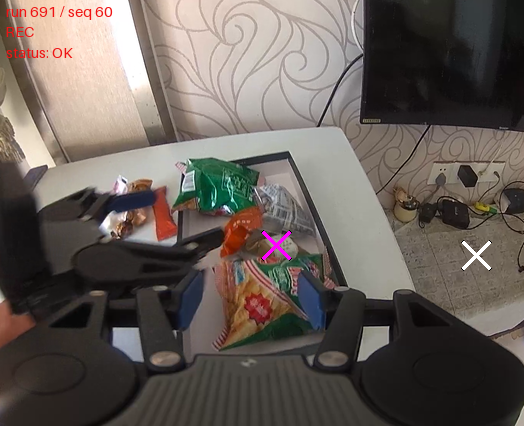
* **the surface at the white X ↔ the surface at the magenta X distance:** 77.1cm.
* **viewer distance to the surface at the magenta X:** 32.4cm.
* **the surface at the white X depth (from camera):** 70.8cm.
